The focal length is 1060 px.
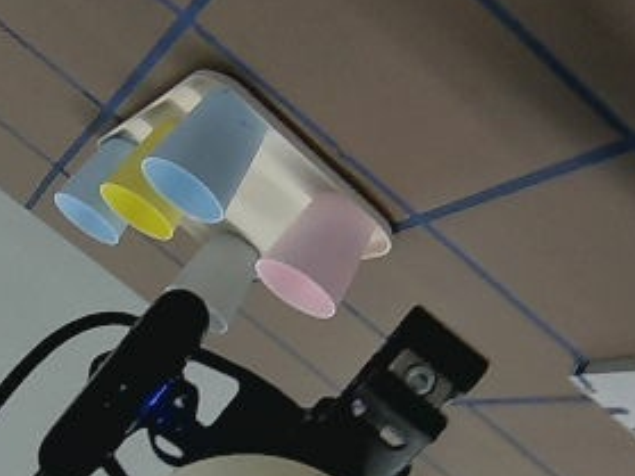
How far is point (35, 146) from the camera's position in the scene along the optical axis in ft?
3.93

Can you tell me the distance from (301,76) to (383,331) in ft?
1.26

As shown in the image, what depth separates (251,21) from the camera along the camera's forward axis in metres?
0.75

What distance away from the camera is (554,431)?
106.1 cm

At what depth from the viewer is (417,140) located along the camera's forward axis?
763 mm

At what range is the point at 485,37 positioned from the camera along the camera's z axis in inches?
25.08

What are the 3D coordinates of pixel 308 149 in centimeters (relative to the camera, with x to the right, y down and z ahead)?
(-0.8, -6.9, 85.2)

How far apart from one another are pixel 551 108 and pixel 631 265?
0.499 feet

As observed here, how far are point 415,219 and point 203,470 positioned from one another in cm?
66.8

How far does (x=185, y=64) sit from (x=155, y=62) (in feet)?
0.12

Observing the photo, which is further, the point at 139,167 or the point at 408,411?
the point at 139,167

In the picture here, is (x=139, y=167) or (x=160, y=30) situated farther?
(x=139, y=167)

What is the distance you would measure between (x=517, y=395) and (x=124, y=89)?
1.547 ft

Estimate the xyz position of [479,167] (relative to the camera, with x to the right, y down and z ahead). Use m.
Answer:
(0.109, -0.047, 0.750)

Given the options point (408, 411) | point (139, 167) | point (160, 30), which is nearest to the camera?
point (408, 411)

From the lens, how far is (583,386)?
0.91 meters

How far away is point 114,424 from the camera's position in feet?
1.22

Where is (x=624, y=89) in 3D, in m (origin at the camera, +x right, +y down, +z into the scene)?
(0.165, -0.079, 0.610)

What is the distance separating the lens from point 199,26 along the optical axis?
79.1cm

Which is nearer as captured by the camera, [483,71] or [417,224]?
[483,71]

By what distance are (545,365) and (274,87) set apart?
35.2cm

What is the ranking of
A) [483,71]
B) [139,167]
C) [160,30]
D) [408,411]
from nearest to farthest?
[408,411], [483,71], [160,30], [139,167]

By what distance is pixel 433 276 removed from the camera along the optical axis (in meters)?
0.93
